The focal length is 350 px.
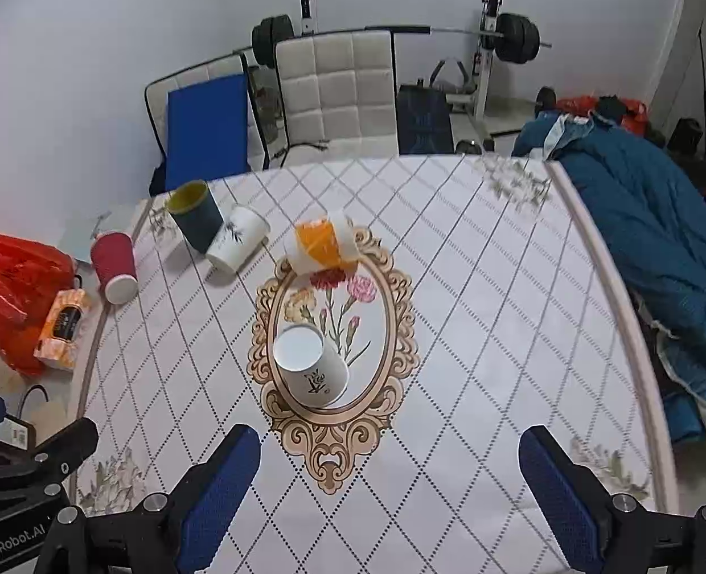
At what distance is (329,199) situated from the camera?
0.526 m

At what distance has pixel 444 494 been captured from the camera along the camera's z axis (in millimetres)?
288

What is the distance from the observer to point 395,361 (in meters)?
0.373

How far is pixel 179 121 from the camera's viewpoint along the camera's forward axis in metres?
0.894

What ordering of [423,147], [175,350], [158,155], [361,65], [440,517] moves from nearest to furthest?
[440,517] → [175,350] → [361,65] → [158,155] → [423,147]

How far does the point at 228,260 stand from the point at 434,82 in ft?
6.820

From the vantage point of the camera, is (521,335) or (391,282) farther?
(391,282)

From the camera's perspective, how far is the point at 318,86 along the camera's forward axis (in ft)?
3.179

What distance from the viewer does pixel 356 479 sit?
30.6cm

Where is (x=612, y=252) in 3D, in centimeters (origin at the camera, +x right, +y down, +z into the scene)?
(91.9, -15.6, 100.2)

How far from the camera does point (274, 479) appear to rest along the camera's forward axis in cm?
31.1

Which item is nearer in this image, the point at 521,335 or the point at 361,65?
the point at 521,335

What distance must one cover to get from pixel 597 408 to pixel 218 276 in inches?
20.23

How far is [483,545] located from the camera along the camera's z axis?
0.252 metres

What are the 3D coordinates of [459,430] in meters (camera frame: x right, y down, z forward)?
(0.108, 0.145, 0.323)

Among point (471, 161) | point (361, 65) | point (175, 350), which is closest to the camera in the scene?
point (175, 350)

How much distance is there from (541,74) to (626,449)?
2.486 metres

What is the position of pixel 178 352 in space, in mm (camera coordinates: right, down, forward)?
(-224, 77, 402)

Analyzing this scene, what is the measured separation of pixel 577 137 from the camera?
123.2cm

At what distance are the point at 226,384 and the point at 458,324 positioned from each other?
0.911 feet

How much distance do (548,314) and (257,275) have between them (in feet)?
1.244

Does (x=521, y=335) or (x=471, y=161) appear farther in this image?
(x=471, y=161)

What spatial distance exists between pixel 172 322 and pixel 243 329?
113mm
